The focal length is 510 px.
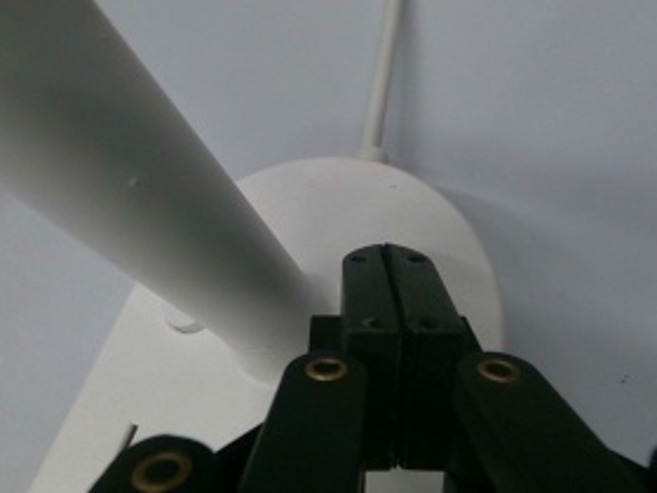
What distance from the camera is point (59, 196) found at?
5.8 centimetres

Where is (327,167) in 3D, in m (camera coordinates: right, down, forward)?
(0.000, -0.021, 0.140)

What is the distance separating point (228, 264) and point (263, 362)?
2.2 cm

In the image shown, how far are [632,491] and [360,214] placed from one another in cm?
9.0

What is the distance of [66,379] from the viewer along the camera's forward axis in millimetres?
171

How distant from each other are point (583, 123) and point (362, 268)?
10.5 cm

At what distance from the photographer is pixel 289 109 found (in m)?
0.196

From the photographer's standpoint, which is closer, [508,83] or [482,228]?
[482,228]

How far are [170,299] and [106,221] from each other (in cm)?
2.5

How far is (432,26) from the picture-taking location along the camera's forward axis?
7.62 inches

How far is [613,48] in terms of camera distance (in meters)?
0.163

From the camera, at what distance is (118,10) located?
27.0 cm

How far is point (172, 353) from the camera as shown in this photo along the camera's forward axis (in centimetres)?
12.8

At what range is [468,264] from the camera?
0.116 m

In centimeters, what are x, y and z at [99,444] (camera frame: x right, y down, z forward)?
(-5.5, 4.8, 12.3)

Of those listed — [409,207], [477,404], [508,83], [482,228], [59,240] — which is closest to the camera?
[477,404]

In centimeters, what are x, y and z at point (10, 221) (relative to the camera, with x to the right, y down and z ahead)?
(-13.6, -1.1, 21.8)

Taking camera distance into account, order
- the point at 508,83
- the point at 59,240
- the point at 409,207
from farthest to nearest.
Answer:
the point at 59,240, the point at 508,83, the point at 409,207

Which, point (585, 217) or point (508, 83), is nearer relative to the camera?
point (585, 217)

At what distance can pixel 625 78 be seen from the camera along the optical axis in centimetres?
15.7

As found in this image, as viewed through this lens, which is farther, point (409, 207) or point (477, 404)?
point (409, 207)

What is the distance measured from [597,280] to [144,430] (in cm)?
12.0

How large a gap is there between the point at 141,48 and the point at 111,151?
0.718 ft
